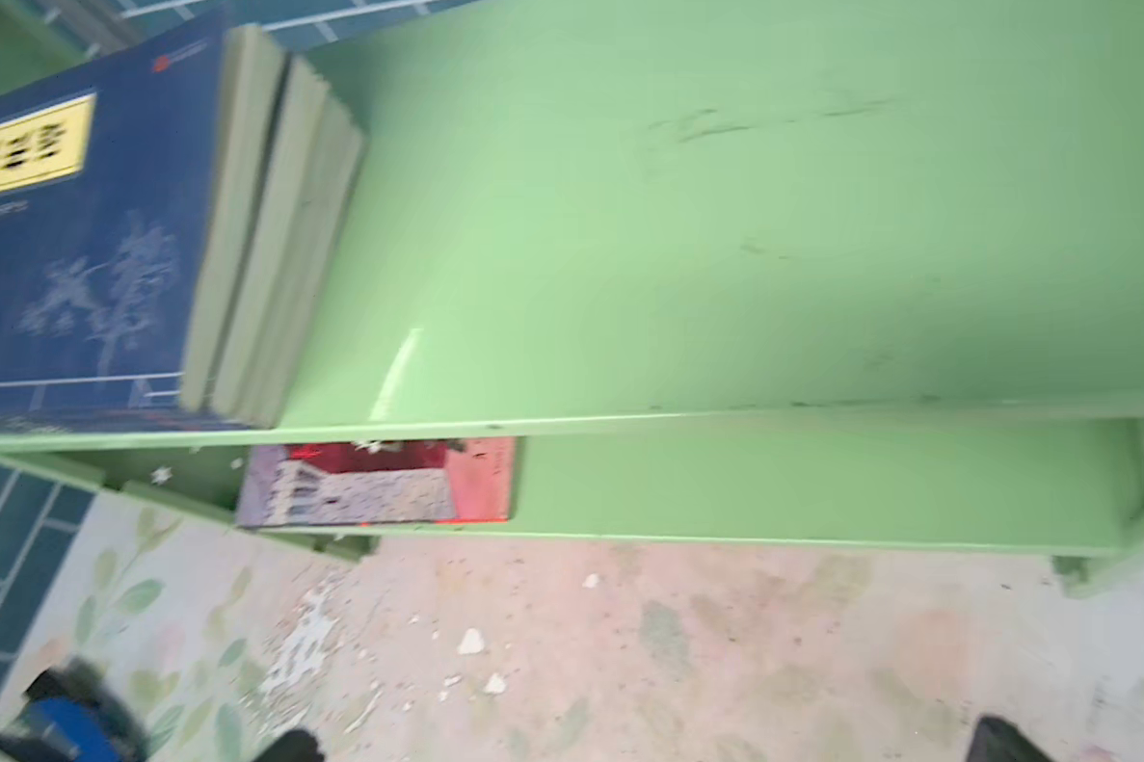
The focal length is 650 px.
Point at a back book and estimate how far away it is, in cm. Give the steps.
Position in the image: (35, 321)
Opposite edges: (41, 79), (42, 425)
Size in pixels = sqrt((42 - 41)**2 + (425 - 79)**2) = 346 px
True size ~ 13.6 cm
Distance from the camera = focal length * true size / size in pixels = 650 * 13.6 / 346 = 25.5 cm
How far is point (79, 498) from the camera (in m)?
0.704
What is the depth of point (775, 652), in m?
0.411
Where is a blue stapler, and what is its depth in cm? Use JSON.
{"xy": [73, 738], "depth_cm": 52.3}
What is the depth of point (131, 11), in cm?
69.0
